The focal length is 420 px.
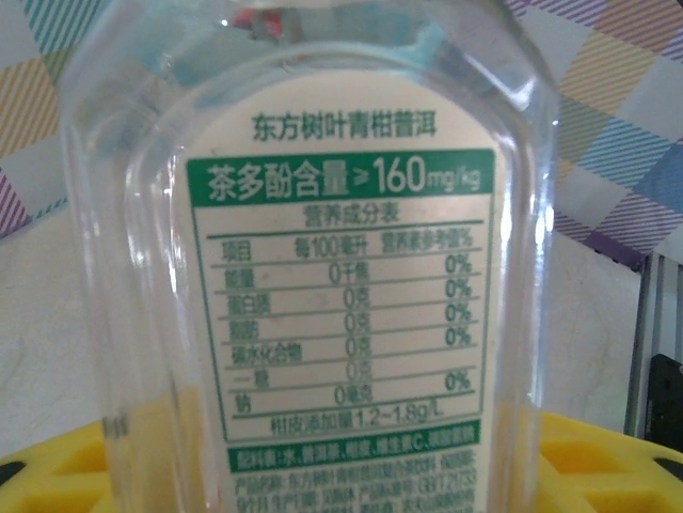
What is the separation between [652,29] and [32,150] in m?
0.763

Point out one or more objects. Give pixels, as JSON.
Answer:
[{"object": "clear bottle", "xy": [342, 268]}]

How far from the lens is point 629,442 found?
0.067 meters

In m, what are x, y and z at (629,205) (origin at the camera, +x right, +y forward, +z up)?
(0.463, 0.653, 0.082)

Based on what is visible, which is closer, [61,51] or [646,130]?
[61,51]

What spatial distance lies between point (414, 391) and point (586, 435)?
3.1cm

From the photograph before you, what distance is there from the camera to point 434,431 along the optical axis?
66 mm

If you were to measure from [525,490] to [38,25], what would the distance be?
1.849 feet

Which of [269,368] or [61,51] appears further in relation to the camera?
[61,51]

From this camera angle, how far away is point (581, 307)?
1.871ft

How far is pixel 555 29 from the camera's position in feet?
1.856

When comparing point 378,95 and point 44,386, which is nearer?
point 378,95

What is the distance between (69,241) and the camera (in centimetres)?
49.8

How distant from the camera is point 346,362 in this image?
65 millimetres

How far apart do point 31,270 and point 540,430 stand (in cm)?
54.4

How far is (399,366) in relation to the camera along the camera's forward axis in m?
0.066

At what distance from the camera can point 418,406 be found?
2.61 inches

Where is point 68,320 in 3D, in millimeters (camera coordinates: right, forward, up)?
(-280, 437, -65)
